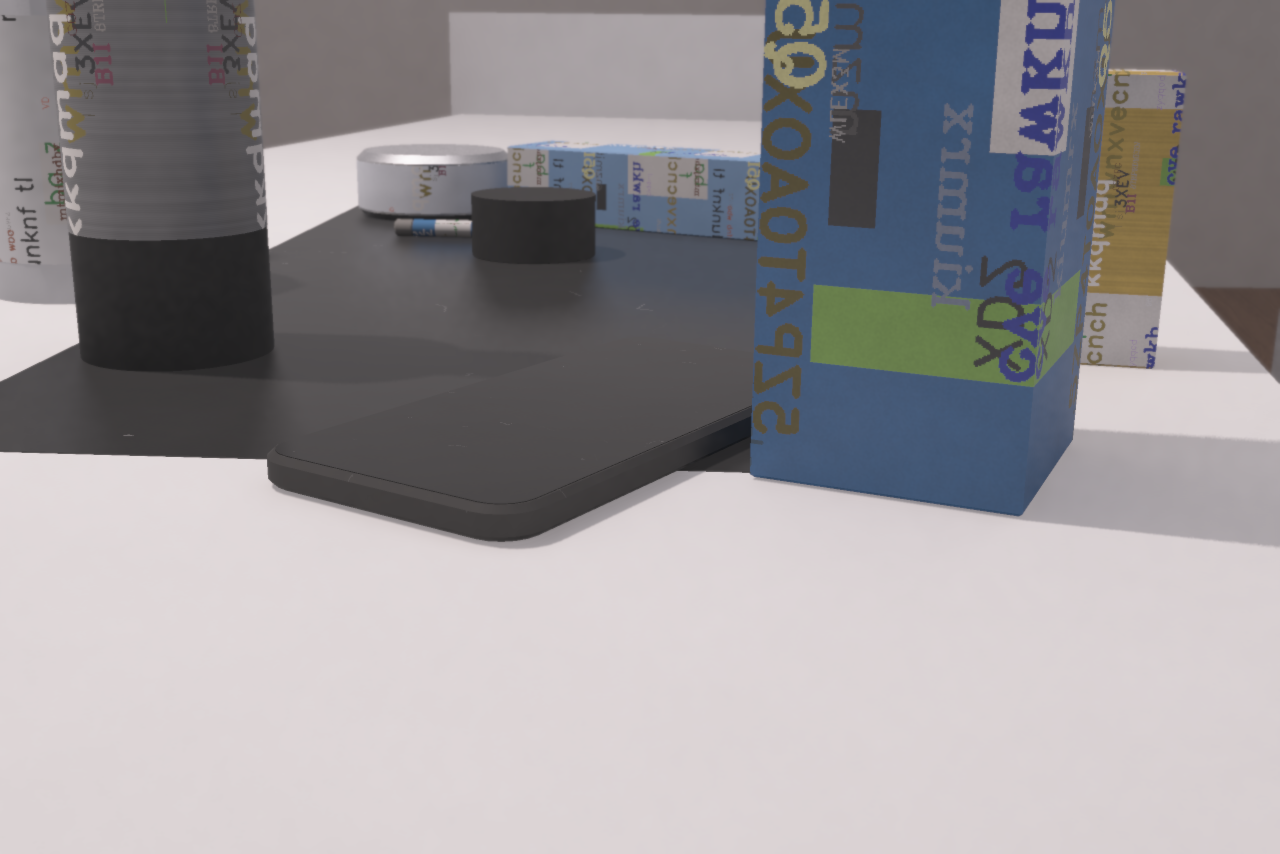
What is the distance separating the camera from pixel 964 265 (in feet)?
1.006

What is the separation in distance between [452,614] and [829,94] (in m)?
0.139

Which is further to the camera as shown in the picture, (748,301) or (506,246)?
(506,246)

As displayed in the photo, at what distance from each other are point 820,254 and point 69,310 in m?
0.325

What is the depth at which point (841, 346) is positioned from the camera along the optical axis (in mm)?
323

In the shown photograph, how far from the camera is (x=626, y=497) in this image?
1.072ft

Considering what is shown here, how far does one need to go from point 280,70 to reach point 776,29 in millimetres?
3900

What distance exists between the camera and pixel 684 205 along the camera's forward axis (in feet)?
2.377

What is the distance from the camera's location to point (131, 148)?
1.371 feet

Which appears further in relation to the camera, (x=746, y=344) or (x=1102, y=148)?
(x=746, y=344)

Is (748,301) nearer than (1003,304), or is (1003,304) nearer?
(1003,304)

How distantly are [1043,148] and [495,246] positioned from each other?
37.7cm

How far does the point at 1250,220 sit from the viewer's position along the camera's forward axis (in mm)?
4085

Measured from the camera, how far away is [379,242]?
27.35 inches

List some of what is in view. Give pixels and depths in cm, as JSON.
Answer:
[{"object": "cap", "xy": [533, 225], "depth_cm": 63.3}]

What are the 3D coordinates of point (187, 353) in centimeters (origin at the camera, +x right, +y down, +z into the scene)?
(-13.8, -2.2, 43.7)

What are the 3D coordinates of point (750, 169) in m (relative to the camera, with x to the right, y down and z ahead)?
(0.054, -0.126, 0.703)

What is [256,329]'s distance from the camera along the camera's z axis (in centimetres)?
45.3
